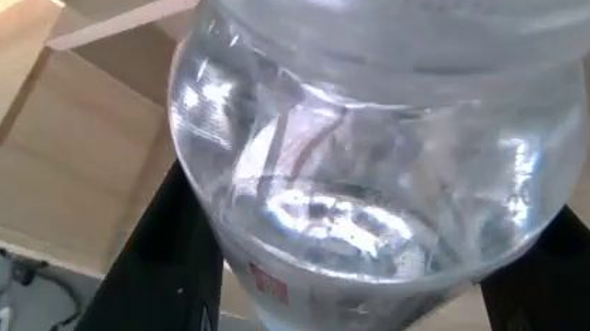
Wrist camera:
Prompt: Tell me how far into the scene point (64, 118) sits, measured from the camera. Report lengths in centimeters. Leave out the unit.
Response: 79

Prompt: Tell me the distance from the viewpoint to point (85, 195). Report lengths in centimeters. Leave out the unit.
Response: 83

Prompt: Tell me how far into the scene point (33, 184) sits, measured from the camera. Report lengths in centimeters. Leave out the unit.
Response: 76

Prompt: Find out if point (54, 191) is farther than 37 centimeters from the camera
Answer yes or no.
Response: yes

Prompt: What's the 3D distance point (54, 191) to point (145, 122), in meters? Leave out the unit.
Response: 0.21

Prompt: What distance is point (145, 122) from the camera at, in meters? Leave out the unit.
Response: 0.91

